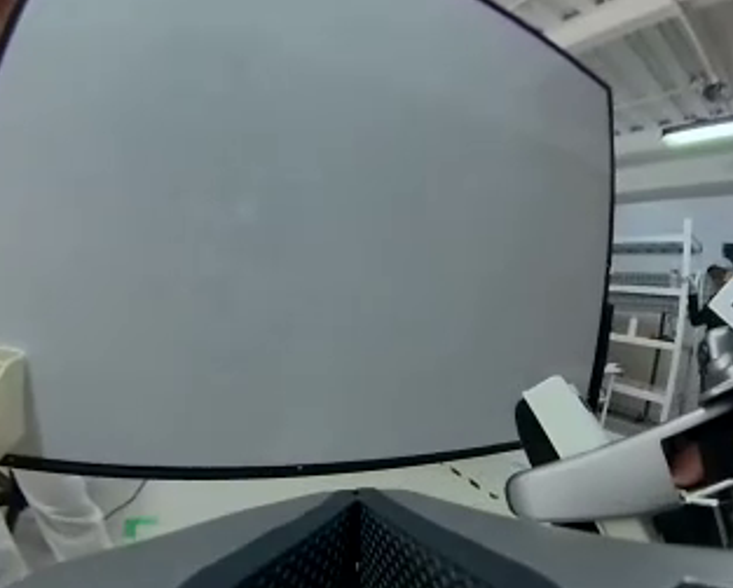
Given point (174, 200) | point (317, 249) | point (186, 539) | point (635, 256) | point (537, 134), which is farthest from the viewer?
point (635, 256)

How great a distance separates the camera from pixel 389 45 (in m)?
0.479

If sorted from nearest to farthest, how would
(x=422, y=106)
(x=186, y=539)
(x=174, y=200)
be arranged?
(x=186, y=539) → (x=174, y=200) → (x=422, y=106)

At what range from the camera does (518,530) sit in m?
0.073

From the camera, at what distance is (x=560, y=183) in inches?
24.43

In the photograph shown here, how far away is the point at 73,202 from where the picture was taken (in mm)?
333

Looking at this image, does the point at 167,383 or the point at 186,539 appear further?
the point at 167,383

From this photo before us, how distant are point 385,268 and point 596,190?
0.532 meters

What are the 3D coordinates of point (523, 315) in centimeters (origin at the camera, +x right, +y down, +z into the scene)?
(27.6, 3.5, 59.1)

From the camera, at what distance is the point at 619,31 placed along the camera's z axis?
5.294 ft

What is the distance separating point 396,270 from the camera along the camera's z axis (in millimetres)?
490

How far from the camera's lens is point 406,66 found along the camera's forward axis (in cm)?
49.0

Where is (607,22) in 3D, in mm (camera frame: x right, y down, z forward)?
(1455, -1664, 1617)

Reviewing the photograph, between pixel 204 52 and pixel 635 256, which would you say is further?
pixel 635 256

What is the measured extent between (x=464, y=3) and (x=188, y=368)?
74.2cm

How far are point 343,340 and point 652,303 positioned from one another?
2.977 m

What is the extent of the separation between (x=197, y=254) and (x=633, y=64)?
141.74 inches

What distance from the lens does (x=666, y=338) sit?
220.2 centimetres

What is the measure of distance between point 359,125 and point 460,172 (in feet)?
0.567

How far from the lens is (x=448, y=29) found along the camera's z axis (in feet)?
1.698

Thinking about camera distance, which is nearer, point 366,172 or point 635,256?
point 366,172

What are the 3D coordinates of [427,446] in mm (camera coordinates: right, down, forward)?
(97, 239, 521)

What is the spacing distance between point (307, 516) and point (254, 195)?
395 millimetres
